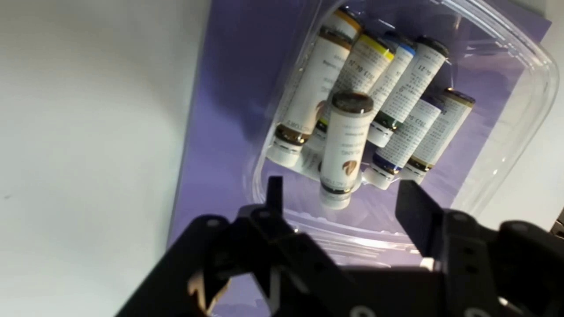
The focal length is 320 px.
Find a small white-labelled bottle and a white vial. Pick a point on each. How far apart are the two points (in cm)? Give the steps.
Small white-labelled bottle: at (351, 104), depth ≈ 18.5 cm
White vial: at (332, 49), depth ≈ 16.8 cm
Difference in the image plane ≈ 2.9 cm
Depth difference = 18.5 − 16.8 = 1.7 cm
Straight-line distance = √(difference in the image plane² + depth difference²) = √(2.9² + 1.7²) = 3.4 cm
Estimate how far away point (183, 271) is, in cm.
9.1
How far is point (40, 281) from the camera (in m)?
0.236
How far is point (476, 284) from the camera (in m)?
0.081
